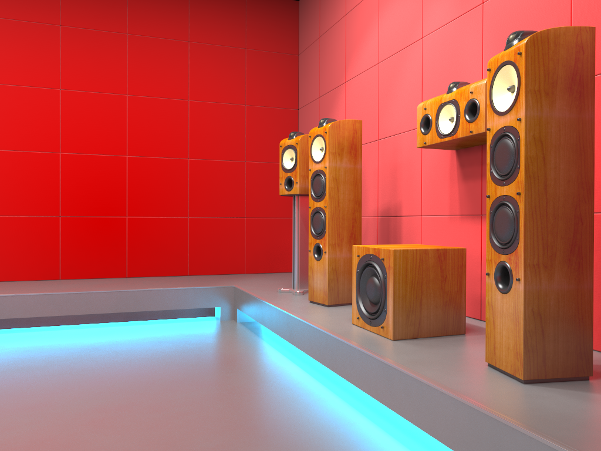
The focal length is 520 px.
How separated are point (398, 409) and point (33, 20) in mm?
3994

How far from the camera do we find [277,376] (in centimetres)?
241

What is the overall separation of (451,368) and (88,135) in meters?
3.52

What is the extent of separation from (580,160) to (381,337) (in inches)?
39.1

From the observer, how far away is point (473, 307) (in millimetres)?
2517

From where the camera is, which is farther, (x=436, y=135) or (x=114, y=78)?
(x=114, y=78)

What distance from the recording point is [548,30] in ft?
4.93

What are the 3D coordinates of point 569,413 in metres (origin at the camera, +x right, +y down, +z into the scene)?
(0.66, 0.46, 1.27)

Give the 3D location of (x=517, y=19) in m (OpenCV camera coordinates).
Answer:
(0.94, -0.89, 2.25)

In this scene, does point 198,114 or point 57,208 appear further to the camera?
point 198,114

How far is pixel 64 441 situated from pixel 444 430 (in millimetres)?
1197

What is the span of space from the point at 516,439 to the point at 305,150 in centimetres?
240

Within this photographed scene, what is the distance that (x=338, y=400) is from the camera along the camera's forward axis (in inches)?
82.3

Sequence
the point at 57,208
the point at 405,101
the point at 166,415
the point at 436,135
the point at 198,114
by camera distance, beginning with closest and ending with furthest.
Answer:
the point at 166,415 < the point at 436,135 < the point at 405,101 < the point at 57,208 < the point at 198,114

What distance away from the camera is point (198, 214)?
4.48 m

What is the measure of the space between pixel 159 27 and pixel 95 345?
2711 mm

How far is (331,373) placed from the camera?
8.05ft

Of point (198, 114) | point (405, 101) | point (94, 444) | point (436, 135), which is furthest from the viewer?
point (198, 114)

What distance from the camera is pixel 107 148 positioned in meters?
4.22

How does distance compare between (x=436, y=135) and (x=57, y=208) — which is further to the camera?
(x=57, y=208)

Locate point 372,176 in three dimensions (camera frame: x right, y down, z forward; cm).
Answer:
(48, -33, 346)

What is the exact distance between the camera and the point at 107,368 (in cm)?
253

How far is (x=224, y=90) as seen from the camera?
4552mm
